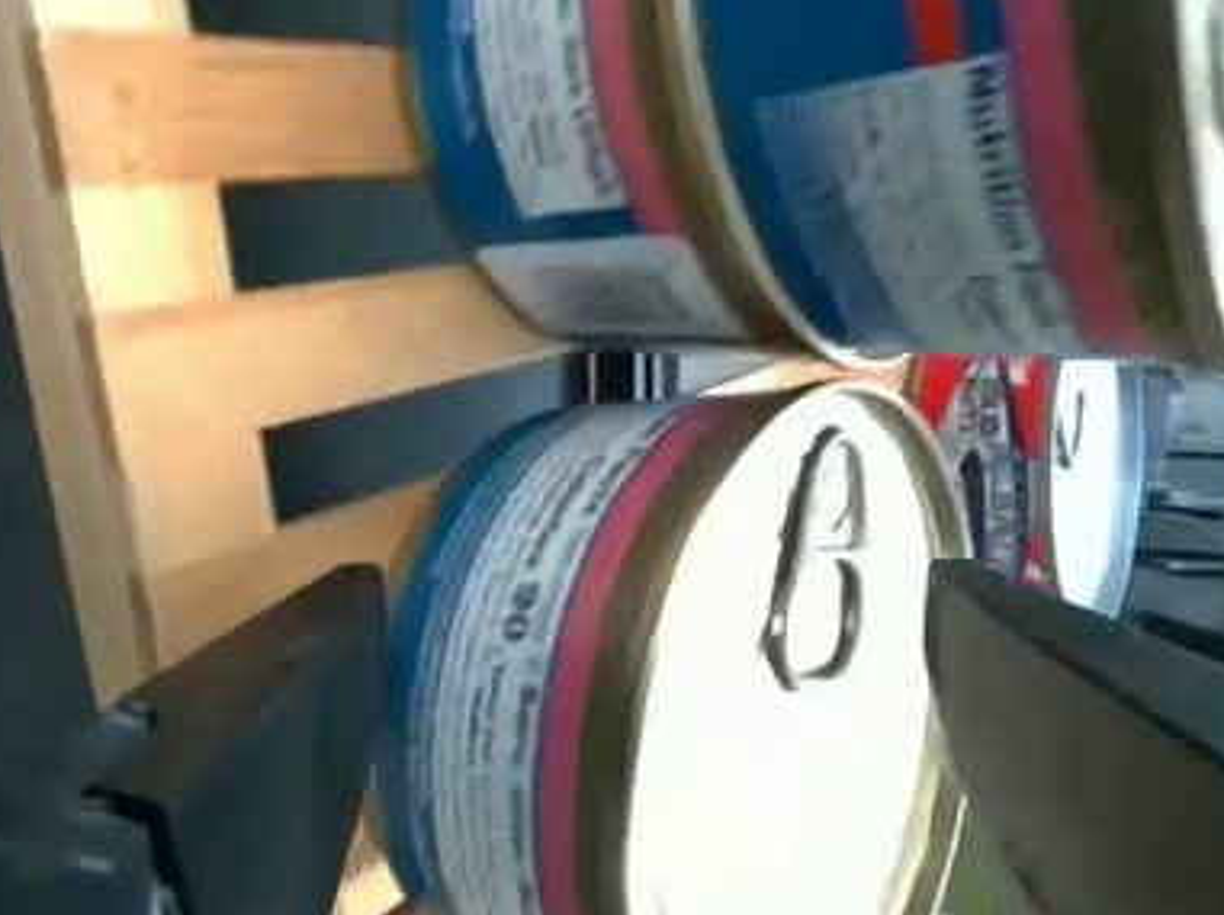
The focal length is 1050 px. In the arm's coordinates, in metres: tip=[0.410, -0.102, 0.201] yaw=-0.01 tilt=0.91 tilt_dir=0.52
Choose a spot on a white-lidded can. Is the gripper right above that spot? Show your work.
White-lidded can: at (721, 717)
Where the gripper would land: (638, 622)
Error right in the image ≈ 0.008 m
Error up in the image ≈ -0.010 m
Image right, in the arm's axes = (cos(yaw), sin(yaw)) = (cos(-0.01), sin(-0.01)) = (1.000, -0.010)
Image up, in the arm's axes = (-sin(yaw), cos(yaw)) = (0.010, 1.000)
Move = error right × image right + error up × image up = 0.008 × (1.000, -0.010) + (-0.010) × (0.010, 1.000) = (0.008, -0.010) m
Target = tip + move = (0.410, -0.102) + (0.008, -0.010) = (0.418, -0.112) m
Length of the move = √(0.008² + (-0.010)²) = 0.013 m
Lined up (within 0.02 m)? 0.013 < 0.02, so yes
